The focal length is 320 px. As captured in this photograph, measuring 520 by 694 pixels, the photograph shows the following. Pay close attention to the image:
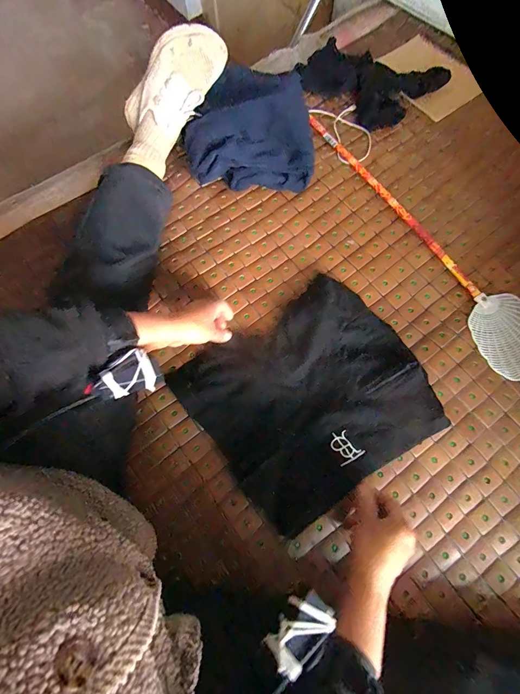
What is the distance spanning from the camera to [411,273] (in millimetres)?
550

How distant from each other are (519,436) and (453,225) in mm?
363

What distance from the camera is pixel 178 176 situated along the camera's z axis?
62.6cm

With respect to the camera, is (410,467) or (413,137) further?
(413,137)

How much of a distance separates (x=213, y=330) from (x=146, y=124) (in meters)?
0.427

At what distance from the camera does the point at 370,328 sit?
50.7 cm

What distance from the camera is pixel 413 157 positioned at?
0.621 meters

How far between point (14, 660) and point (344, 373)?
42.7cm

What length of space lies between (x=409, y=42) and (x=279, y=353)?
791 mm

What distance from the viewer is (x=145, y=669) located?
0.198m

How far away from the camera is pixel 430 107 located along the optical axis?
0.654 meters

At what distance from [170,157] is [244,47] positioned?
3.944ft

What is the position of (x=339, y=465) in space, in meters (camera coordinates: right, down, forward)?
(0.113, 0.168, 0.450)

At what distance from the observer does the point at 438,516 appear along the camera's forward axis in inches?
17.25

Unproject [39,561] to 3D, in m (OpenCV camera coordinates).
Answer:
(-0.132, 0.129, 0.190)

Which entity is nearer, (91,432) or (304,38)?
(91,432)

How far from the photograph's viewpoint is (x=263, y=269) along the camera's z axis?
57.4cm

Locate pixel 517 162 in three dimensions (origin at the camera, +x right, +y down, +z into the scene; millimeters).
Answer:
(479, -343, 590)

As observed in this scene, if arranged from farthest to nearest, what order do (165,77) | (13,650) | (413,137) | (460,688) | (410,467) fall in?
(413,137) → (165,77) → (410,467) → (460,688) → (13,650)

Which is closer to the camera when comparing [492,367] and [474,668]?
[474,668]

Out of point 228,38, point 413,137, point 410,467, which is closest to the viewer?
point 410,467

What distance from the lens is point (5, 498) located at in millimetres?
189

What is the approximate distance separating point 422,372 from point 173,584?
0.453 m
